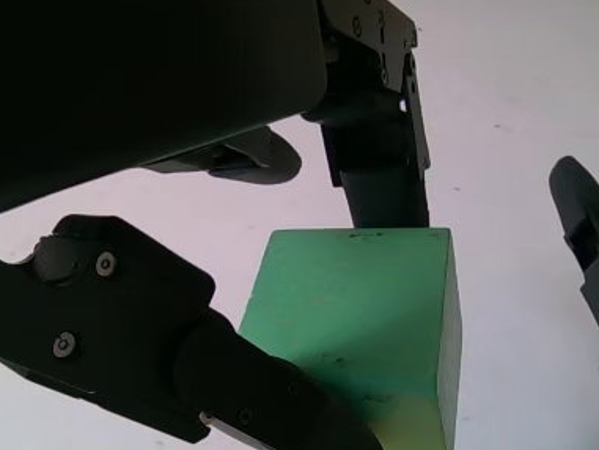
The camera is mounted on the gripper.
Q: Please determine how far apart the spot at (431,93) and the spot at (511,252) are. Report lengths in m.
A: 0.158
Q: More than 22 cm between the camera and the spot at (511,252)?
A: yes
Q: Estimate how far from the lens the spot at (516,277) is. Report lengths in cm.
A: 35.7
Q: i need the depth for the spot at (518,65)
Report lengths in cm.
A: 51.5
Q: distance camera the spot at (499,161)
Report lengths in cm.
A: 42.7
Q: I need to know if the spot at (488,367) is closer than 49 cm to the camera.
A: yes
